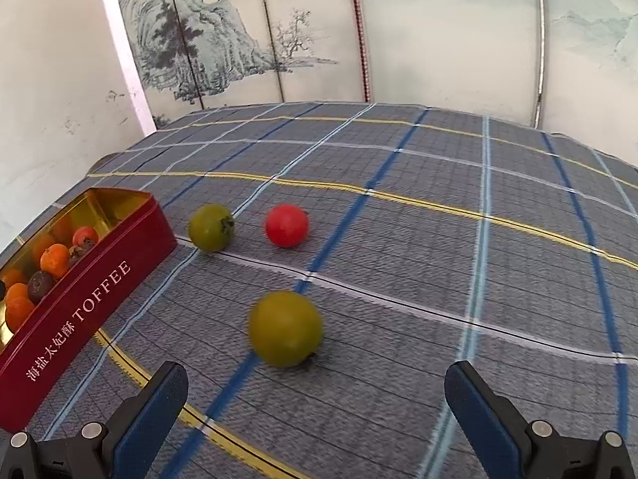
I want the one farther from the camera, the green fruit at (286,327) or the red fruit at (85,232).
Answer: the red fruit
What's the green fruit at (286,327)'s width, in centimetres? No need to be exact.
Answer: 4 cm
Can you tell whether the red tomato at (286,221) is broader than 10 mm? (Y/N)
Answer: Y
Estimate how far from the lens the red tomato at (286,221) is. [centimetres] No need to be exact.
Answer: 21 cm
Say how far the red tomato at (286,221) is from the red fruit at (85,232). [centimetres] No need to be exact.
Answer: 23 cm
